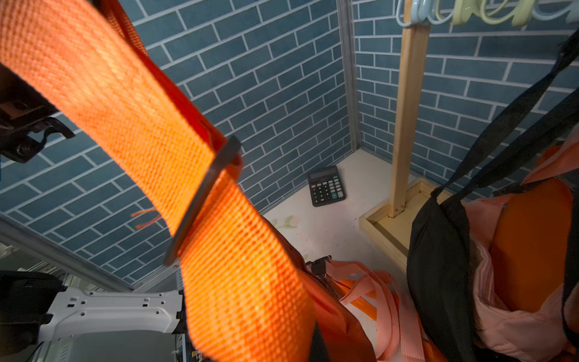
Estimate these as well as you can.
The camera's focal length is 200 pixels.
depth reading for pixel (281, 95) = 65.6 cm
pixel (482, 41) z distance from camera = 40.5 cm
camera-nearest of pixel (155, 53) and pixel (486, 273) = pixel (486, 273)
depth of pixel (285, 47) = 59.5 cm
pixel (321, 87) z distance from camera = 71.2 cm
